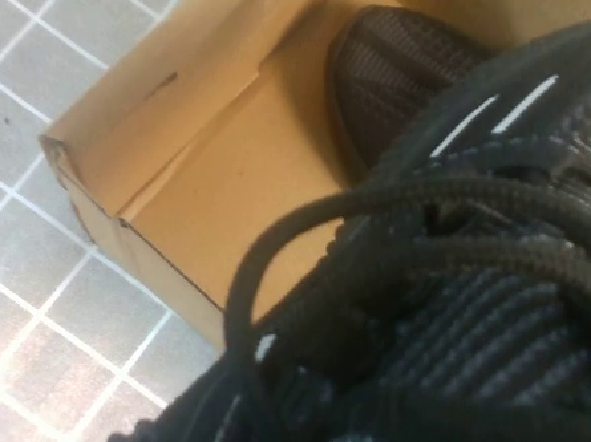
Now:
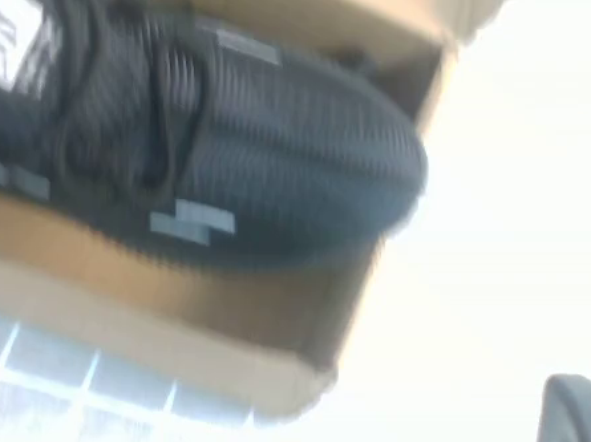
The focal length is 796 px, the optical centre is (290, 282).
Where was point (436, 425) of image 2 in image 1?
out of view
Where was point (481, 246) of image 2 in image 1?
out of view
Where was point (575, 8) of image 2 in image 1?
out of view
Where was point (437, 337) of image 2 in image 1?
out of view
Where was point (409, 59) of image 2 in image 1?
out of view
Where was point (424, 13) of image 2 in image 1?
out of view
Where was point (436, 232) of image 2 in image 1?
out of view
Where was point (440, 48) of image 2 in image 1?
out of view
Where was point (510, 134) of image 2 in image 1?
out of view
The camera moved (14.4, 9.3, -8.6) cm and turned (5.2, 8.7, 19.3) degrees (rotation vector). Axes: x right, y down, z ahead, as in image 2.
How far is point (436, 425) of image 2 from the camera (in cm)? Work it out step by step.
Same point in image 1: out of view, so can't triangulate
Depth ≈ 48.6 cm
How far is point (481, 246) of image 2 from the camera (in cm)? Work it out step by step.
Same point in image 1: out of view, so can't triangulate
Depth ≈ 53.7 cm
